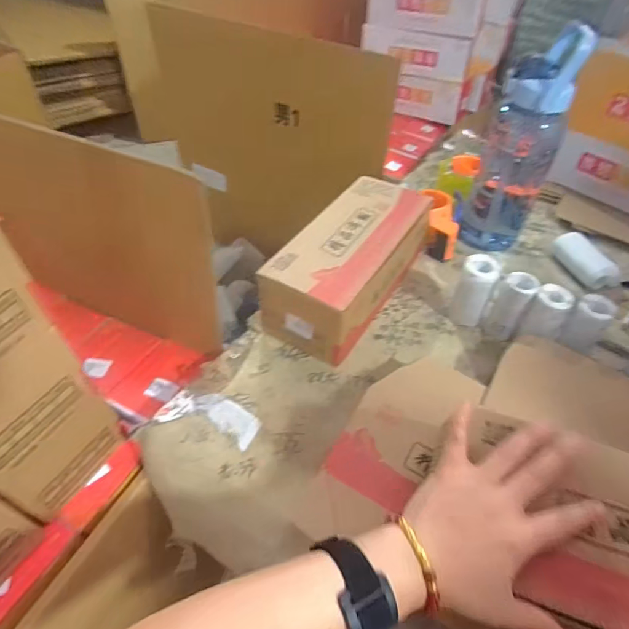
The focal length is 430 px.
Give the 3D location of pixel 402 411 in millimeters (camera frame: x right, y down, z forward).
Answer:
(104, 115, 505)

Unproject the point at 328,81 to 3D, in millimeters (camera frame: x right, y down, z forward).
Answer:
(36, -571, 1101)

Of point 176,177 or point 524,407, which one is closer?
point 524,407

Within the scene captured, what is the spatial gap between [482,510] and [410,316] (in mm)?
403

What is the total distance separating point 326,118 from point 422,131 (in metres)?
0.452

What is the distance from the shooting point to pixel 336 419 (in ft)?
1.769

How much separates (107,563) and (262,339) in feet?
1.075

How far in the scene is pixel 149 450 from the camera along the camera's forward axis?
513 millimetres

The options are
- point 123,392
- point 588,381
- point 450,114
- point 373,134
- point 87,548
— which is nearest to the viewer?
point 87,548

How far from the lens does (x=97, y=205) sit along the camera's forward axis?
590 millimetres

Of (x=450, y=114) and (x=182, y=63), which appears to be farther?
(x=450, y=114)

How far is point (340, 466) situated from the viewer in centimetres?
46.7

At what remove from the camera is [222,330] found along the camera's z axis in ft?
3.657

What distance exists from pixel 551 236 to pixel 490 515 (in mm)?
681

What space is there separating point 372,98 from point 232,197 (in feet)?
1.449

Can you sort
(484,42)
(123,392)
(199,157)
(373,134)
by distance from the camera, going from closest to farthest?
(123,392), (373,134), (199,157), (484,42)

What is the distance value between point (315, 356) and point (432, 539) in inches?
13.06

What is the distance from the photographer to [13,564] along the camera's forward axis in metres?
0.455

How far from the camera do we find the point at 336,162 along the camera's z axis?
1.147 meters

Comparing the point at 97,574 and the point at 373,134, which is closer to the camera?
the point at 97,574

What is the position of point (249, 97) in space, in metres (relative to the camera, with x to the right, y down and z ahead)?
(-0.167, -0.556, 1.156)

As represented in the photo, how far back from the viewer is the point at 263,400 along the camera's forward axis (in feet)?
1.826

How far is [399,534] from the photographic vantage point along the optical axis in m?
0.298
